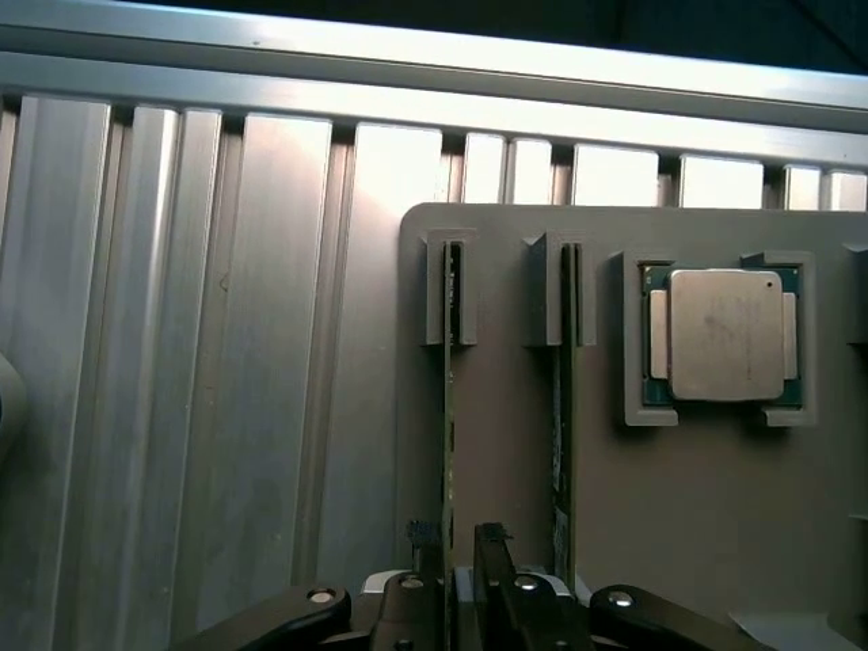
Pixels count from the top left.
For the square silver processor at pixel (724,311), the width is 1.5 in.
